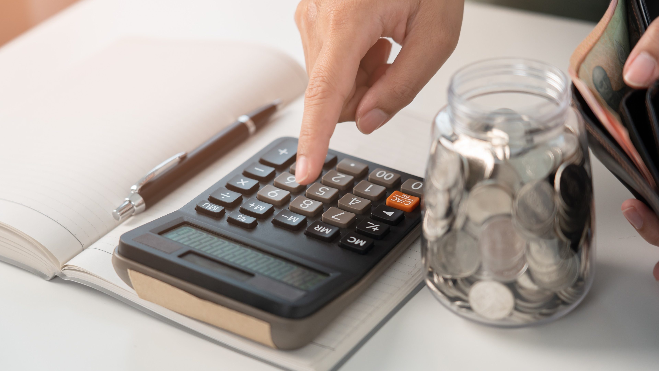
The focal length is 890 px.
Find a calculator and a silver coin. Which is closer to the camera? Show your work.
Calculator: at (276, 245), depth ≈ 42.2 cm
Silver coin: at (502, 249), depth ≈ 36.1 cm
Compare the depths: 36.1 < 42.2
Closer: silver coin
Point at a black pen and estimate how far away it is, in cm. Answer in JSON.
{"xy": [190, 163], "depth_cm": 51.6}
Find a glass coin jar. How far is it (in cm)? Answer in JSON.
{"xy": [509, 197], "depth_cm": 35.7}
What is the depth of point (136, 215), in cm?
48.5
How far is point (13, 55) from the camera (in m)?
0.674
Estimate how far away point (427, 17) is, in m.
0.487
